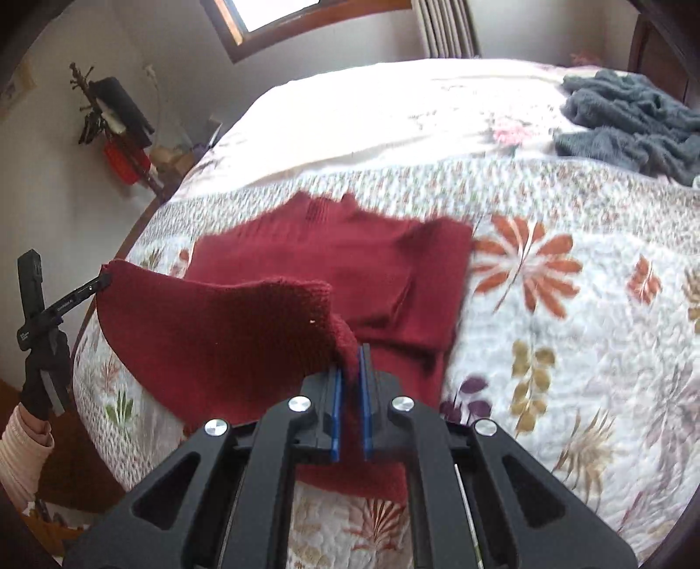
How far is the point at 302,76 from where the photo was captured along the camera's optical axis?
1.463 meters

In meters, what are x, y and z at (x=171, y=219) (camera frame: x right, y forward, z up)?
(-0.545, 0.667, 0.208)

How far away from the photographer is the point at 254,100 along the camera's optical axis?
1.692m

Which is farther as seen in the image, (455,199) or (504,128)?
(504,128)

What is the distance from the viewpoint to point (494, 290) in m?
0.269

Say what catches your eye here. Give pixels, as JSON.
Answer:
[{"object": "grey garment", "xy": [630, 122]}]

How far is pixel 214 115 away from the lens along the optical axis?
185.1cm

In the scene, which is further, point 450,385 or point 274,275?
point 274,275

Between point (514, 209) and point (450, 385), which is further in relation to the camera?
point (514, 209)

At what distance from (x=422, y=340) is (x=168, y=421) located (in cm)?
38.8

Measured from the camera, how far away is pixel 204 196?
680 mm

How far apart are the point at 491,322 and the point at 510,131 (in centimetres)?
45.7

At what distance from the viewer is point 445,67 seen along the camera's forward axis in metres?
0.725

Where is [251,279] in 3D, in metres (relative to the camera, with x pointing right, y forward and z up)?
(-0.158, 0.408, 0.013)

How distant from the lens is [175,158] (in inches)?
71.59

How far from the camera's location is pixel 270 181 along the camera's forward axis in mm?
600

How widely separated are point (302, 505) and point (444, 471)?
27.5 cm

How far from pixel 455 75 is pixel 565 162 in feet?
2.044
